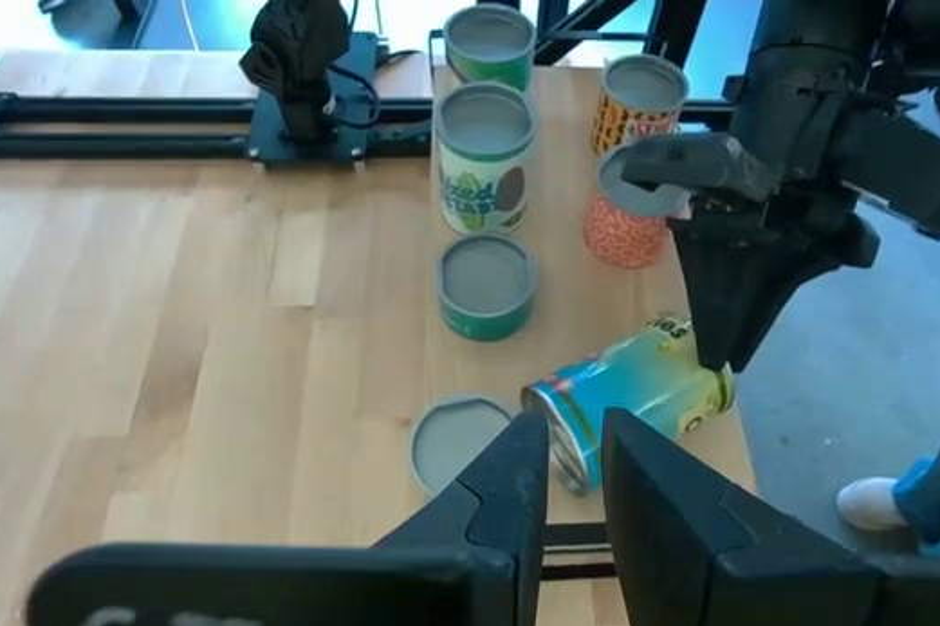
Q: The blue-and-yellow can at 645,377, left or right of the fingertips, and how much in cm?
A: right 5.8 cm
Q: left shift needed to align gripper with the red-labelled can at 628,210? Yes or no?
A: no
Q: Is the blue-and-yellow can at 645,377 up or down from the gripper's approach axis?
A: down
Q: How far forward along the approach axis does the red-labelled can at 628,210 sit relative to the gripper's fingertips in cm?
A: roughly 28.1 cm
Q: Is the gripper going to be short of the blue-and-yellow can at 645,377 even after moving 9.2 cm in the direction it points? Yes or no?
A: yes
